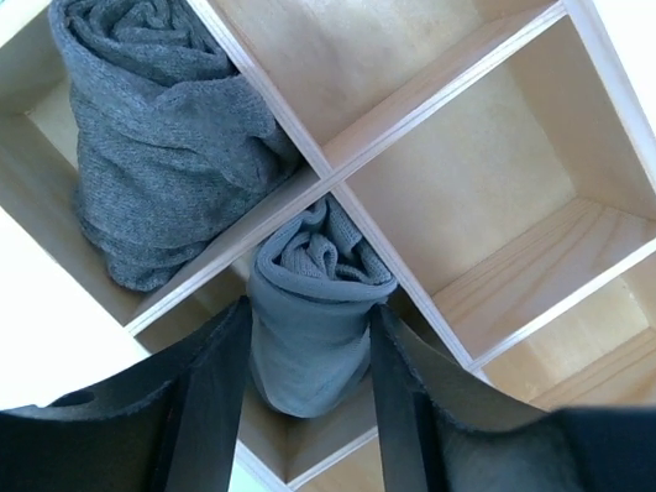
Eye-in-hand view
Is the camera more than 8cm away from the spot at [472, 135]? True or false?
True.
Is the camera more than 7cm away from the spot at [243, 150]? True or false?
True.
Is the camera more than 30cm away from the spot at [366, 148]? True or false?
False.
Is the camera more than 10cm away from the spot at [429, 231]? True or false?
True.
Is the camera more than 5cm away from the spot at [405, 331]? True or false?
True.
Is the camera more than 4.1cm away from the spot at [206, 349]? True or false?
True.
